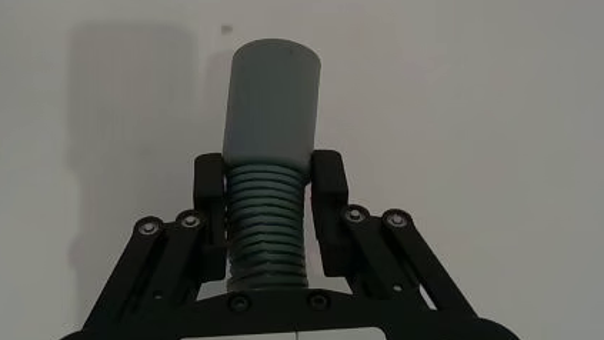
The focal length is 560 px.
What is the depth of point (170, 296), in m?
0.126
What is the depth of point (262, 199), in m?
0.154
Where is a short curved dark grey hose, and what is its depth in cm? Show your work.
Location: (270, 116)
Edge pixels: (226, 163), (309, 168)
Span in the image = sqrt((309 - 226)^2 + (168 - 163)^2) = 83 px
True span ≈ 2.4 cm
Depth = focal length * true span / span in the image = 560 * 2.4 / 83 = 16.2 cm
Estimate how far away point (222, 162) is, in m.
0.162
